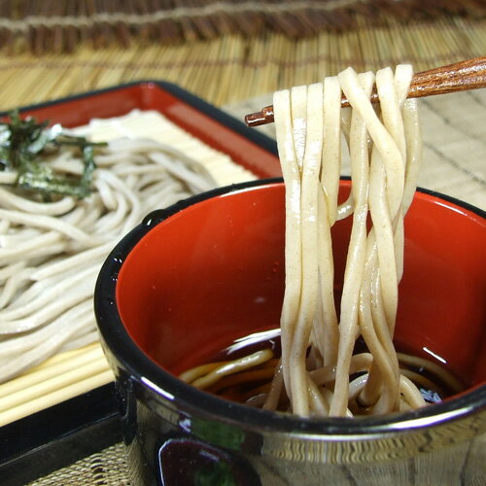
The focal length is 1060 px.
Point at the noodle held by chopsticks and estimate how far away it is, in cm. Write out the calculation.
Pixel: (369, 249)
Opposite edges: (337, 415), (352, 71)
Size in the image = sqrt((352 - 337)^2 + (415 - 71)^2) = 344 px
Actual size ≈ 8.0 cm
Depth = focal length * actual size / size in the image = 1060 * 8.0 / 344 = 24.7 cm
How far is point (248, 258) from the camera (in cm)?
28.0
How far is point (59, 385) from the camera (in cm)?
29.8
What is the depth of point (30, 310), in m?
0.328
